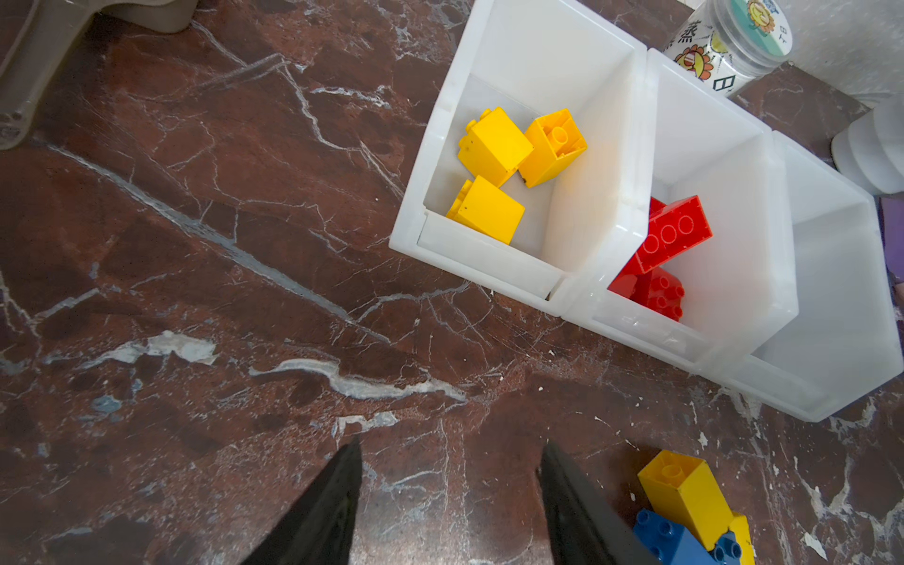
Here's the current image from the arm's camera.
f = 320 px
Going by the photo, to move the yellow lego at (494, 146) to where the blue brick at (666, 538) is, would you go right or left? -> right
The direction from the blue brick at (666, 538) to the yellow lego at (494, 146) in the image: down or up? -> up
